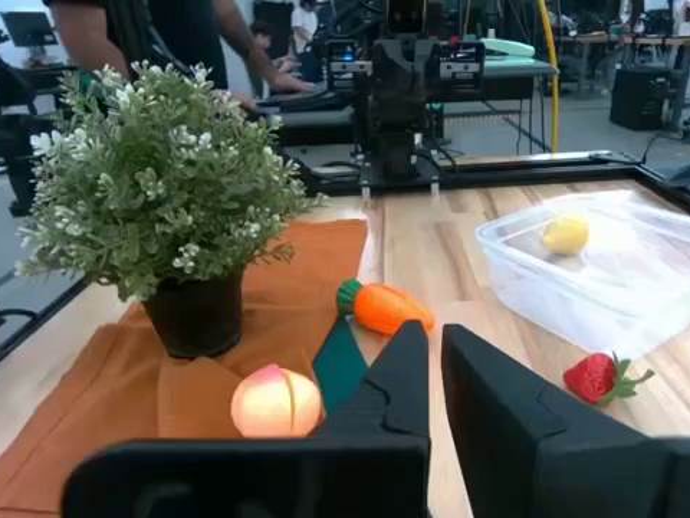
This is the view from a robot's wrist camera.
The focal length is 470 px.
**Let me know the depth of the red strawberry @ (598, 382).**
11.9 in

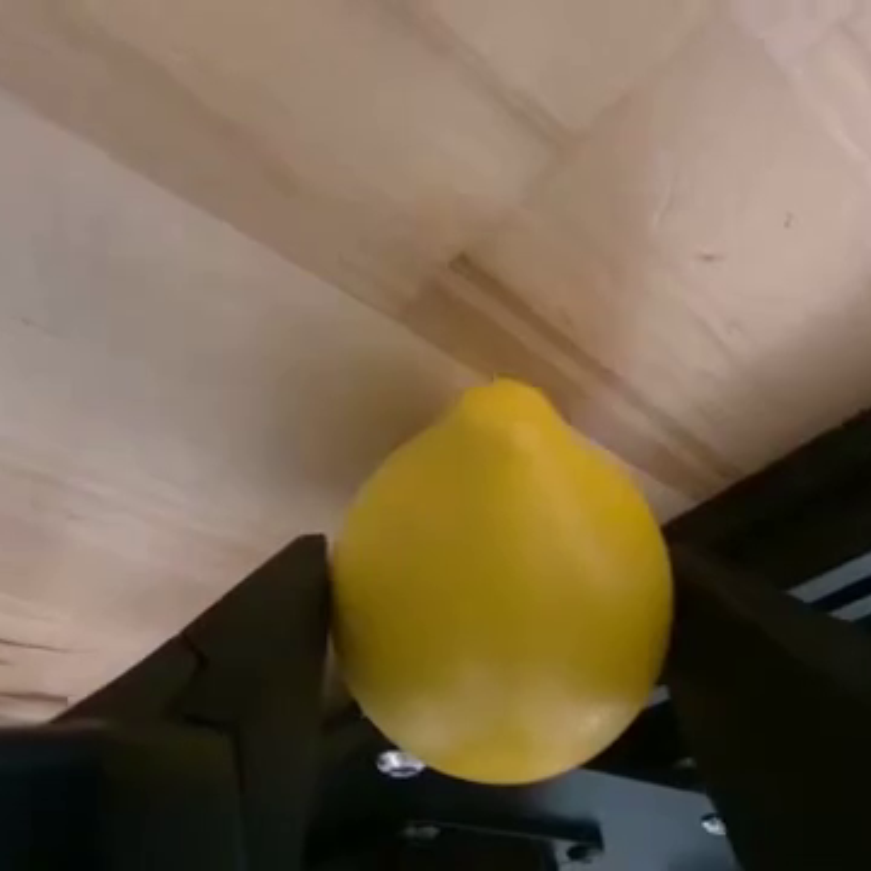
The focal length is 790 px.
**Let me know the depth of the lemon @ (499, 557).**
3.3 in

